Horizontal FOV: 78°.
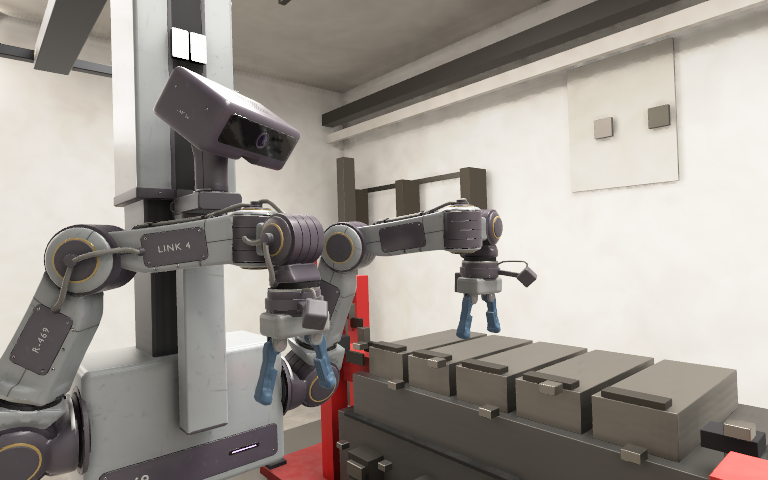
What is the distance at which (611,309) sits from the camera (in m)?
3.28

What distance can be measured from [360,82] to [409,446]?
180.23 inches

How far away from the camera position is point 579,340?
345.7 centimetres

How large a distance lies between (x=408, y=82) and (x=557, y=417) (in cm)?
377.1

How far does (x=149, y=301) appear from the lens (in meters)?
0.72

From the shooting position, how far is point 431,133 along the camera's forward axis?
4.53 m

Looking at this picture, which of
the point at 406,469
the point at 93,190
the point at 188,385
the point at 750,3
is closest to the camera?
the point at 188,385

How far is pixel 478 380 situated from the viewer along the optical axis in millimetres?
1208

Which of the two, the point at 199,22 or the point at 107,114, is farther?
the point at 107,114

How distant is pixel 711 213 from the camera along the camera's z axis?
282.9cm

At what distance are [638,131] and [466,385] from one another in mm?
2618

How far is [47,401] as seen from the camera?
585 millimetres

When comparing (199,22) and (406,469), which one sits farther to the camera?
(406,469)

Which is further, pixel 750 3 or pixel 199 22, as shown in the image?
pixel 750 3

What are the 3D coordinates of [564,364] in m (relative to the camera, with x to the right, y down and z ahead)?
(0.474, 0.327, 1.240)

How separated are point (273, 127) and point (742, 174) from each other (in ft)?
9.96

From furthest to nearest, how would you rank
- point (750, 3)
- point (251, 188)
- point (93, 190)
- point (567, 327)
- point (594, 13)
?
point (251, 188) > point (93, 190) > point (567, 327) > point (594, 13) > point (750, 3)

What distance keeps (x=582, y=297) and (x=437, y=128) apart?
2034 millimetres

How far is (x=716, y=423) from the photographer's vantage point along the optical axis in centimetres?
84.2

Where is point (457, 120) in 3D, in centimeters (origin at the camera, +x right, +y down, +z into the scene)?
(66.8, -108.6, 429.1)

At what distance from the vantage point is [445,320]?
174.57 inches

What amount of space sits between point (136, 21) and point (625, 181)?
318.8cm

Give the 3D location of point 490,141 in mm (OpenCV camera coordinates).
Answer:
(907, -839, 4022)
